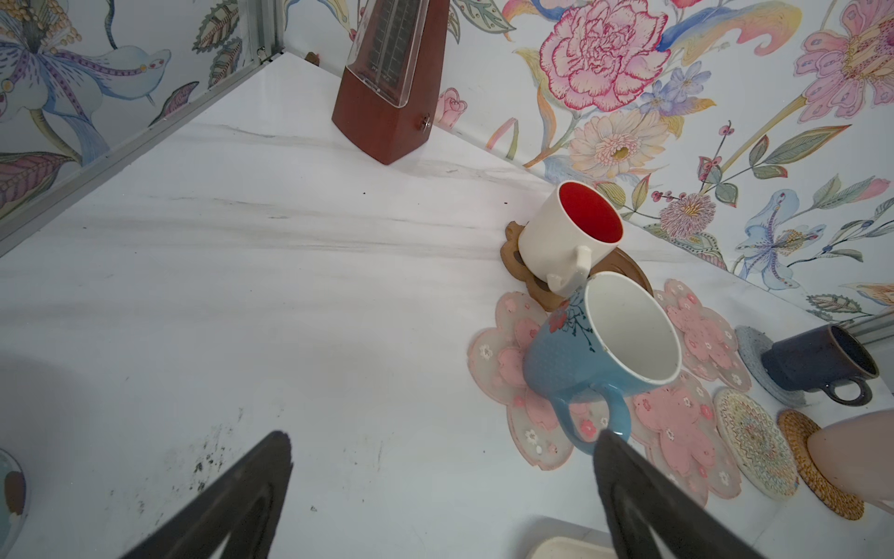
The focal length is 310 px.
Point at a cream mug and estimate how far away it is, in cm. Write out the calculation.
Pixel: (572, 234)
Opposite edges: (536, 276), (603, 197)
Size in the image = √((603 - 536)² + (276 - 197)²) = 104 px
Physical size ≈ 11.1 cm
Distance = focal length × physical size / size in the image = 310 × 11.1 / 104 = 33.1 cm
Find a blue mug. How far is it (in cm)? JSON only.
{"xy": [603, 352], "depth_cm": 20.1}
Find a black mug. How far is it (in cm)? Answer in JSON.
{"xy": [811, 369], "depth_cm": 38.6}
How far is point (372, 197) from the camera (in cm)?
34.8
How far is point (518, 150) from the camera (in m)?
0.526
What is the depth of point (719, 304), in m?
0.489
